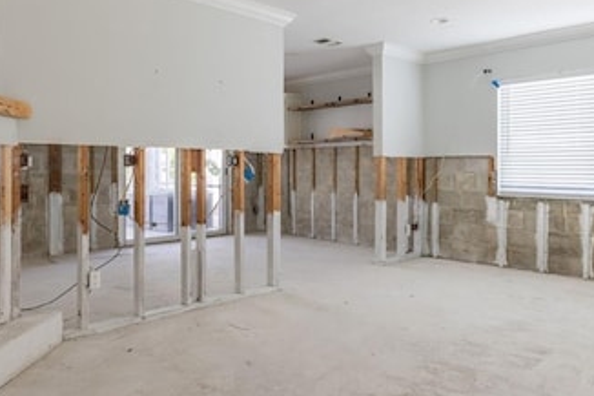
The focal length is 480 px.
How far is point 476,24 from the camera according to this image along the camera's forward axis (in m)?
5.01

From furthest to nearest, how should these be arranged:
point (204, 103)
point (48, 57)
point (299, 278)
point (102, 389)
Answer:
1. point (299, 278)
2. point (204, 103)
3. point (48, 57)
4. point (102, 389)

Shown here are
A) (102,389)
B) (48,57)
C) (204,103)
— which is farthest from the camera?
(204,103)

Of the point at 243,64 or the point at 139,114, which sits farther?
the point at 243,64

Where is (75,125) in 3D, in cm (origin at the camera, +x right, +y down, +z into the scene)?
(-156, -52, 329)

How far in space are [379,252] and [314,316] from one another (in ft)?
7.98

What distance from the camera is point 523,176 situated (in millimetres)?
5700

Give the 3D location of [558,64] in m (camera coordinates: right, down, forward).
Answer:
(2.90, -1.49, 5.34)

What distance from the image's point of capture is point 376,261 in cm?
610

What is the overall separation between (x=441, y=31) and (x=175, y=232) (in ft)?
17.0

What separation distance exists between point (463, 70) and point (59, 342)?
17.7 feet

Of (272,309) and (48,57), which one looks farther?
(272,309)

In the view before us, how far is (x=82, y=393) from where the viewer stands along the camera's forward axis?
250 cm

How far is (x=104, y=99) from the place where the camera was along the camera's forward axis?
135 inches

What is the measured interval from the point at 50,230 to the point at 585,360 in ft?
19.6

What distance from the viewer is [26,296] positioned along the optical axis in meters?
4.27

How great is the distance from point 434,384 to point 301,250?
446 centimetres

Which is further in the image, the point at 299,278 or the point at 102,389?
the point at 299,278

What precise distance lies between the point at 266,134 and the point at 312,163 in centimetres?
389

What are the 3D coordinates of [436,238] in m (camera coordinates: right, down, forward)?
(1.85, 0.52, 6.49)

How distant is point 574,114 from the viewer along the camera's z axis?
17.3ft

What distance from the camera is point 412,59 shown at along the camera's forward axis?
628 cm

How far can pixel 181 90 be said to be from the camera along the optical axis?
385 centimetres
